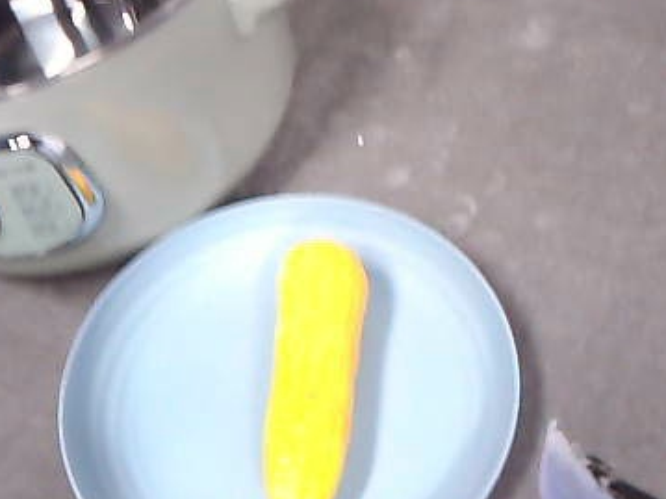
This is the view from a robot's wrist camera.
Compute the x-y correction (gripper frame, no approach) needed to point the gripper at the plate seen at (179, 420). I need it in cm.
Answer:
left: 3.6 and down: 11.3
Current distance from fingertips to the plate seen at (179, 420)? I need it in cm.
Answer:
25.0
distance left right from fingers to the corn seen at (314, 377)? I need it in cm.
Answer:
right: 2.3
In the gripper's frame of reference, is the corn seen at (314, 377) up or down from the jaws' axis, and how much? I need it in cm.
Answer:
down: 8.0
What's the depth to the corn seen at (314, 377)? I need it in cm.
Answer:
34.7
